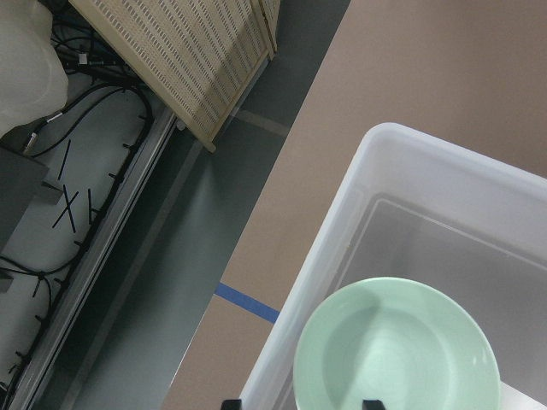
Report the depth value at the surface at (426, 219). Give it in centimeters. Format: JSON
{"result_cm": 30}

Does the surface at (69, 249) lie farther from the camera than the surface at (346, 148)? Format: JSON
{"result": true}

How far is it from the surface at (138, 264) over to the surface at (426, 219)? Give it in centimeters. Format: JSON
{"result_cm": 113}

